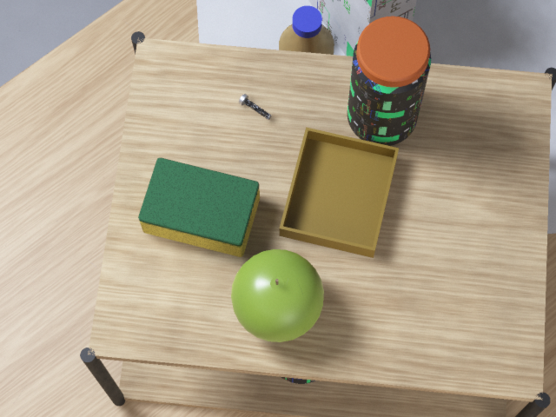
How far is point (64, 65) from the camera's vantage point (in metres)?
1.404

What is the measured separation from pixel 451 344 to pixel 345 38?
438 millimetres

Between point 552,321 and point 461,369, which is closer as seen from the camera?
point 461,369

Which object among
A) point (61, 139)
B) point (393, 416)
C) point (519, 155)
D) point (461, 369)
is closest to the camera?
point (461, 369)

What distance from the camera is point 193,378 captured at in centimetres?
126.5

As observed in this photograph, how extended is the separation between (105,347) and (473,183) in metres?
0.370

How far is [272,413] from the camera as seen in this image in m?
1.252

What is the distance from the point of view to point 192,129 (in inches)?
45.13

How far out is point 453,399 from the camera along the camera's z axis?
4.117 feet

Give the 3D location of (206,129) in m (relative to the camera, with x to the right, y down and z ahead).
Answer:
(-0.068, -0.075, 1.146)

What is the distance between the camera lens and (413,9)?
1.294 m

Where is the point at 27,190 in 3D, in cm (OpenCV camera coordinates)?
(-28.0, -2.0, 135.1)

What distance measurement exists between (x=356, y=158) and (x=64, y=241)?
376 mm

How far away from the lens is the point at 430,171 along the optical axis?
3.706ft

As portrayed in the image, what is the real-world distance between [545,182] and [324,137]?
0.687 ft

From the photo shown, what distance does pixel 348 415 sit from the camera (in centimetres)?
125.0

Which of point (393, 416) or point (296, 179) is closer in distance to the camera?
point (296, 179)
